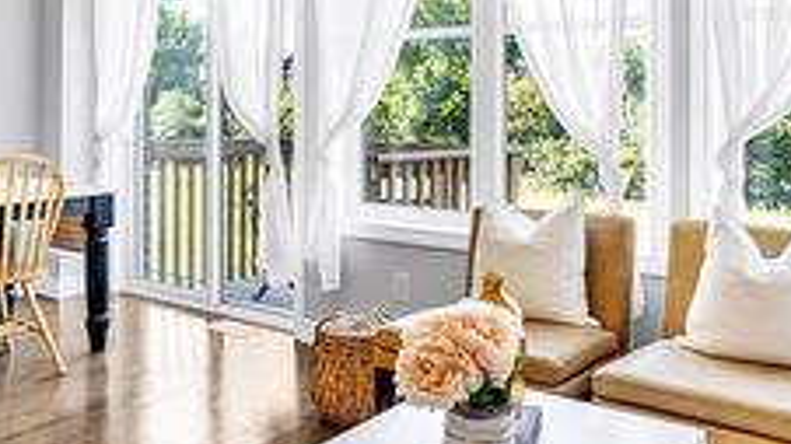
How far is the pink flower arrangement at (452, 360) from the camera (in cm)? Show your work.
Edge pixels: (396, 354), (522, 353)
Physical size: about 22.7 cm
Size in pixels = sqrt((522 - 396)^2 + (354 - 353)^2) = 126 px
Focal length: about 860 px
Distance = focal length * physical size / size in pixels = 860 * 22.7 / 126 = 154.9 cm
